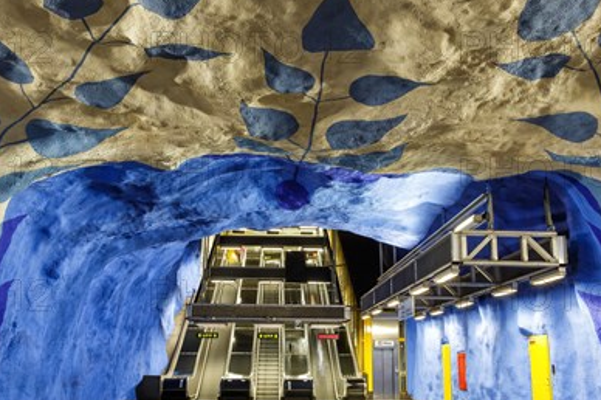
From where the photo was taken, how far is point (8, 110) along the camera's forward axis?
705 centimetres

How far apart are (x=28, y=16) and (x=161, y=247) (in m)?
11.4

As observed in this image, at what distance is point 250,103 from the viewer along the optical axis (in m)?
7.19

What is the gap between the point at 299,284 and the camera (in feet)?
92.1

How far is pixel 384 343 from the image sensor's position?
26631mm

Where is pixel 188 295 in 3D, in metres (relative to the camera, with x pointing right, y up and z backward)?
(-4.83, -4.11, -25.97)

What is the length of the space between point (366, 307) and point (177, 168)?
10.9 m

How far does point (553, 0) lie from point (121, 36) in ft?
13.2

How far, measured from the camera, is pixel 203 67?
255 inches

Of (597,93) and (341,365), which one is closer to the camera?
(597,93)

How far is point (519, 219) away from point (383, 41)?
6.81 meters

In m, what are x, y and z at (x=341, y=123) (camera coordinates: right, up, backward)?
(0.52, 0.98, -7.73)

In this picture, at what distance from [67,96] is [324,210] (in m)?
7.36

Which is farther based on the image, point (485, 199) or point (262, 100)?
point (485, 199)

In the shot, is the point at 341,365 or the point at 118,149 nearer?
the point at 118,149

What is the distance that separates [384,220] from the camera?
47.1 feet

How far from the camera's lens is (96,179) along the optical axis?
9.93 m

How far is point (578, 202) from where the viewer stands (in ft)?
30.3

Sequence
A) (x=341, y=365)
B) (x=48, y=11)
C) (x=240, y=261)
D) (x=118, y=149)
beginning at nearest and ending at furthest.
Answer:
(x=48, y=11) → (x=118, y=149) → (x=341, y=365) → (x=240, y=261)

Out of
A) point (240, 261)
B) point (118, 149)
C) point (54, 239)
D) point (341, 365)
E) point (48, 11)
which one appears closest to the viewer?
point (48, 11)

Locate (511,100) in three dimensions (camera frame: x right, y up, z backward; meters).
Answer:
(2.49, 1.17, -7.14)

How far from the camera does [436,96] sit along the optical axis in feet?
23.4

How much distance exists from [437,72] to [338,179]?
184 inches
